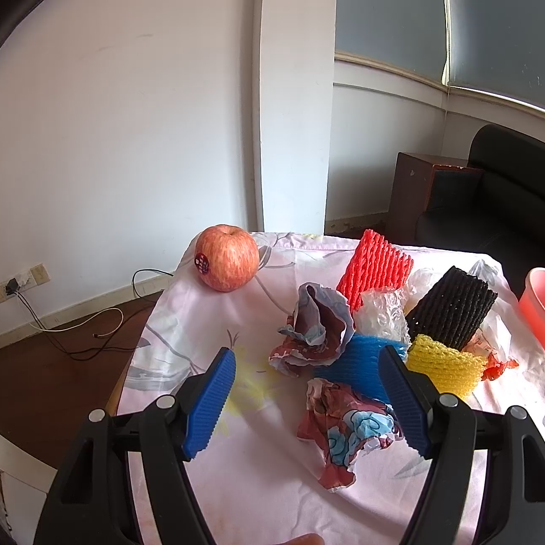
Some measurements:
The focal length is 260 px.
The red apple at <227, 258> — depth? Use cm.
Approx. 28.0 cm
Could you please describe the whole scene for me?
A gripper with two blue-padded fingers is held over a table covered with a pale, patterned cloth. On the table are an apple and a pile of crumpled wrappers and foam netting in red, blue, black and yellow. Behind it are a white wall, a dark sofa and a brown cabinet or side table.
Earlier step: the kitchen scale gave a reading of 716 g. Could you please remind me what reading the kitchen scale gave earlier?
716 g
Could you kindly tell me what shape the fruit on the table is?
The fruit is roughly round.
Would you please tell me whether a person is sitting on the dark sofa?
No, nobody is sitting on the sofa.
